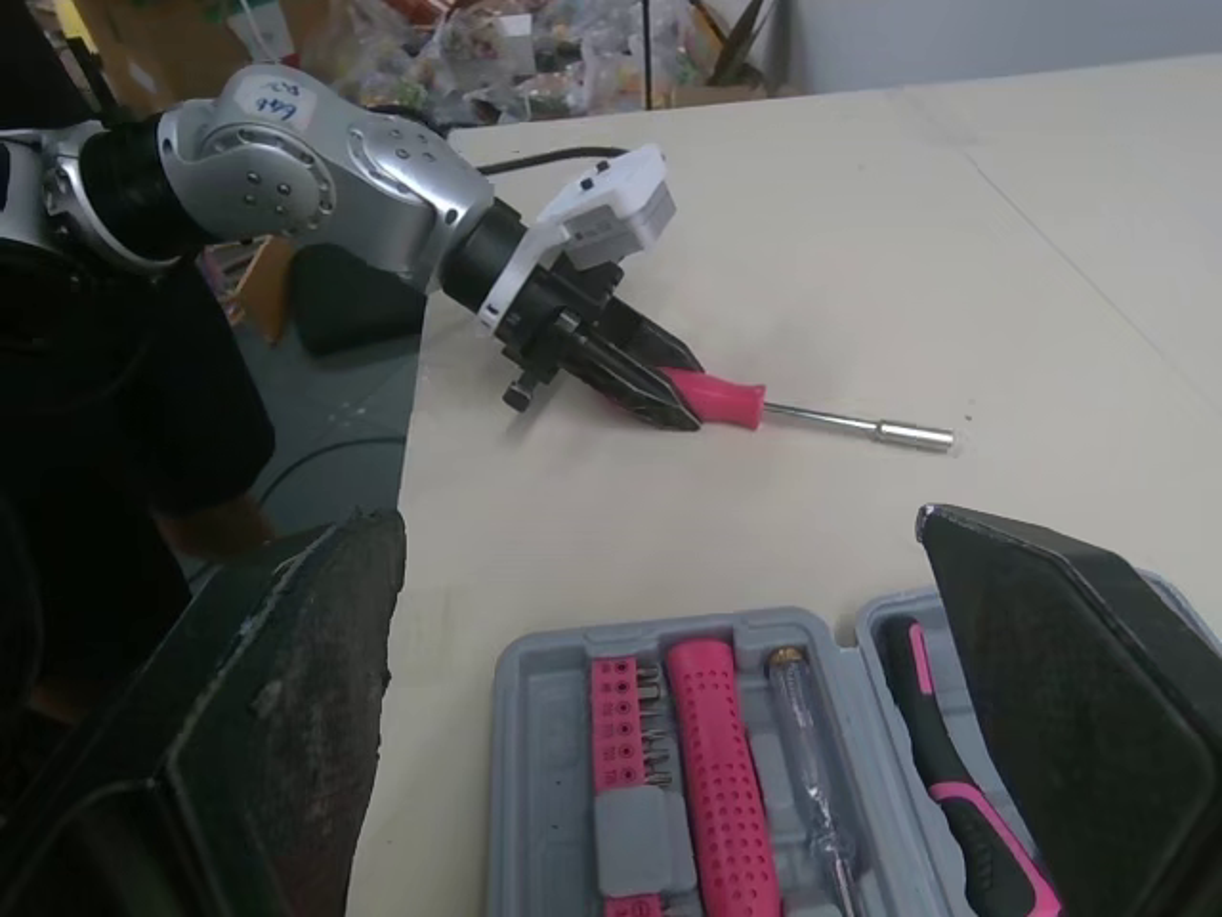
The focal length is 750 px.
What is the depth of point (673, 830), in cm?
23.1
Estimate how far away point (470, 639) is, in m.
0.295
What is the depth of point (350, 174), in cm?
30.8
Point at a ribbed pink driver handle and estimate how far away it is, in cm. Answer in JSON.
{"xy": [715, 763], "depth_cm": 24.0}
